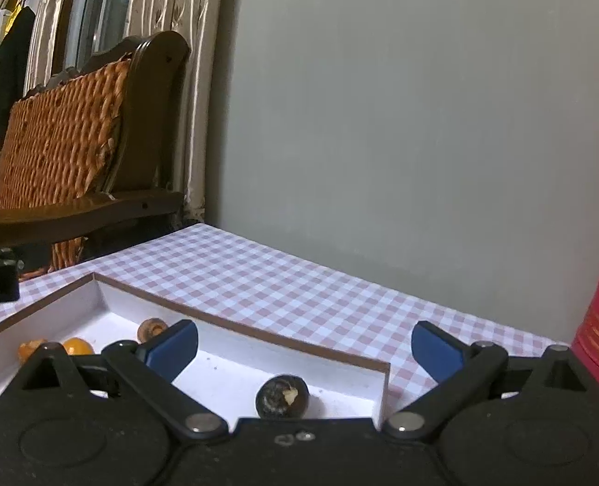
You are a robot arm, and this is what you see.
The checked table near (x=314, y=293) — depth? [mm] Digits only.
458

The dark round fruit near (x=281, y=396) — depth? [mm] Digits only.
239

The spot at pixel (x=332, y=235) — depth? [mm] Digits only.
584

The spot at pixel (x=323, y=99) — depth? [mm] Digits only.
534

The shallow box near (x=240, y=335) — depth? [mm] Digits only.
294

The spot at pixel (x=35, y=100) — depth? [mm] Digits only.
1009

